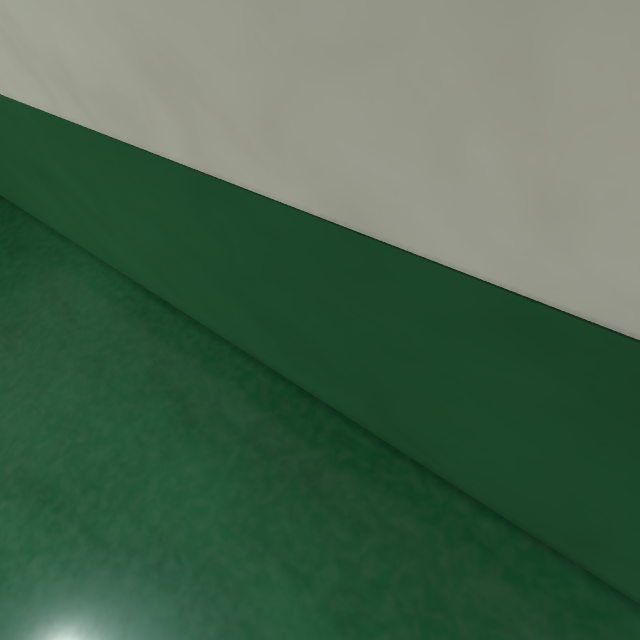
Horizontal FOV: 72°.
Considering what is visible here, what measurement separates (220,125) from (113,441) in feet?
4.69

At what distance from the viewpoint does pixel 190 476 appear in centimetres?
158.7

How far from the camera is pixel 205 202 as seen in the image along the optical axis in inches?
39.60

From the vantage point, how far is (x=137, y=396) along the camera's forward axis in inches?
72.19

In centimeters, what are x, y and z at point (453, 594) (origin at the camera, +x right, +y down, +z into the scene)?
(37.8, 77.8, 124.0)

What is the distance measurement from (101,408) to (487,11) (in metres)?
1.91

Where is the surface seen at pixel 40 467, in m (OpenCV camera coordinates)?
(-1.100, 0.581, 1.723)

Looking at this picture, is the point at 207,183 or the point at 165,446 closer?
the point at 207,183

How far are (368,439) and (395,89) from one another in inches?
49.65

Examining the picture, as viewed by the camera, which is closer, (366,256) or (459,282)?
(459,282)

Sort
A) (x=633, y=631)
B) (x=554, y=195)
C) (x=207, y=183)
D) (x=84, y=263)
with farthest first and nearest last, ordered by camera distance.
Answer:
1. (x=84, y=263)
2. (x=633, y=631)
3. (x=207, y=183)
4. (x=554, y=195)

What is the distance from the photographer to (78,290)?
7.520 ft

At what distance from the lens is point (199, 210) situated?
1.06 metres

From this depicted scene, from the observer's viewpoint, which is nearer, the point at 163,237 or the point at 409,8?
the point at 409,8

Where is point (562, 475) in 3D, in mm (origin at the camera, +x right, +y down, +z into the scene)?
(496, 318, 895)

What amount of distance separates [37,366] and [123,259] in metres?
0.64

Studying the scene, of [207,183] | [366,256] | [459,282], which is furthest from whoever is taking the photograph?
[207,183]

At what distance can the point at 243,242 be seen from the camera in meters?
1.04

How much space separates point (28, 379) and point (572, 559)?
2216 mm

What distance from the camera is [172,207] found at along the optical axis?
1159 mm

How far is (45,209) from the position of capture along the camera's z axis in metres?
2.35

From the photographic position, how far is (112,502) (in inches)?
62.39

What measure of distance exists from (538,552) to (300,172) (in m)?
1.25
